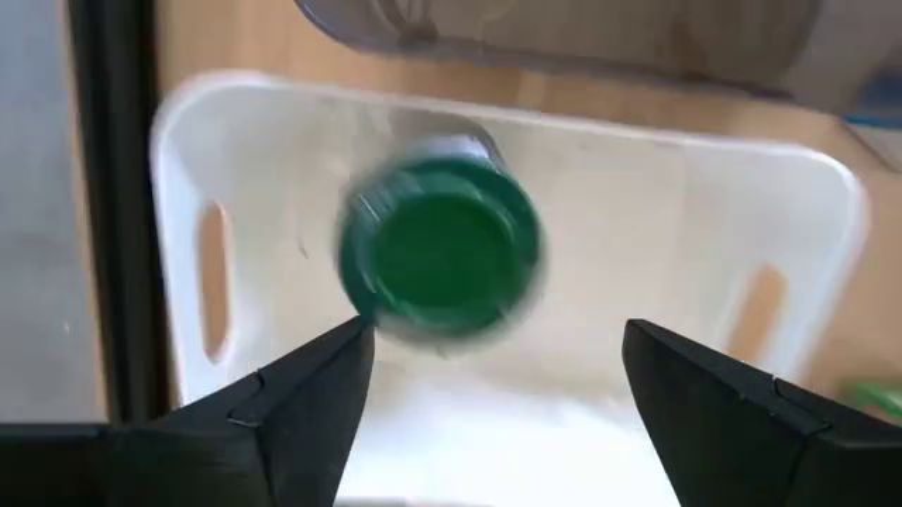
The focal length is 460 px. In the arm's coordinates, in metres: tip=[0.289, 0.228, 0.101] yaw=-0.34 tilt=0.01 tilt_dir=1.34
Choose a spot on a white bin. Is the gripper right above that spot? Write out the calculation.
White bin: pixel (502, 427)
Going straight down, the gripper lands at: (478, 224)
Error right in the picture ≈ 0.015 m
Error up in the picture ≈ -0.117 m
Picture right, in the arm's axes = (cos(yaw), sin(yaw)) = (cos(-0.34), sin(-0.34)) = (0.943, -0.333)
Picture up, in the arm's axes = (-sin(yaw), cos(yaw)) = (0.333, 0.943)
Move = error right × picture right + error up × picture up = 0.015 × (0.943, -0.333) + (-0.117) × (0.333, 0.943) = (-0.025, -0.115) m
Goal = tip + move = (0.289, 0.228) + (-0.025, -0.115) = (0.264, 0.113) m
Length of the move = √((-0.025)² + (-0.115)²) = 0.118 m
Lined up (within 0.02 m)? 0.118 ≥ 0.02, so no
